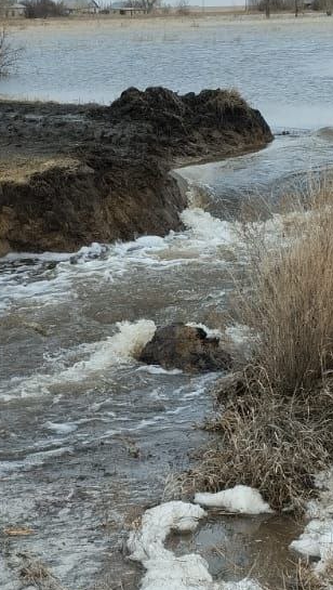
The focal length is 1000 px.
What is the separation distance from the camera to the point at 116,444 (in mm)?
6413

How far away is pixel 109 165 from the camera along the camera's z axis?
13182 mm

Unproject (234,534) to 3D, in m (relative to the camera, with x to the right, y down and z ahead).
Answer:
(0.33, 1.18, 5.20)

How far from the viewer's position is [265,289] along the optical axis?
6.66 metres

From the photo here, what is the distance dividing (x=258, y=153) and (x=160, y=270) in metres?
8.32

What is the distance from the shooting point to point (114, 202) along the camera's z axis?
41.0 ft

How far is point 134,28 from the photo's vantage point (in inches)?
2386

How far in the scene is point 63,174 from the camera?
40.5 feet

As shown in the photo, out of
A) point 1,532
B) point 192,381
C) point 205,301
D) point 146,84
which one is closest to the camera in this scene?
point 1,532

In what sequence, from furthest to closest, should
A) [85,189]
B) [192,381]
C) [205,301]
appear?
[85,189], [205,301], [192,381]

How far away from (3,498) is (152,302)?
12.8 ft

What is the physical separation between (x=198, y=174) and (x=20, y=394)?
8.92m

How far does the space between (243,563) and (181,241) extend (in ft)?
23.9

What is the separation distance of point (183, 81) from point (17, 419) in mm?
23007

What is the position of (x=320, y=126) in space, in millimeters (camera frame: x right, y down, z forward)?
(3349, -3654, 21593)

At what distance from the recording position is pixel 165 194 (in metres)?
13.5

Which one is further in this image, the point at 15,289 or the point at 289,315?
the point at 15,289

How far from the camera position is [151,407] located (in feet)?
23.0

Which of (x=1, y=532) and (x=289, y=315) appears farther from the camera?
(x=289, y=315)

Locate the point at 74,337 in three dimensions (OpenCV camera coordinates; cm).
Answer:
(-77, 35, 846)

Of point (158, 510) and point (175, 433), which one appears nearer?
point (158, 510)

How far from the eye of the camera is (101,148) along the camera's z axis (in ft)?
46.6

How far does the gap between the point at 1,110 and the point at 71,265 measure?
1019 centimetres
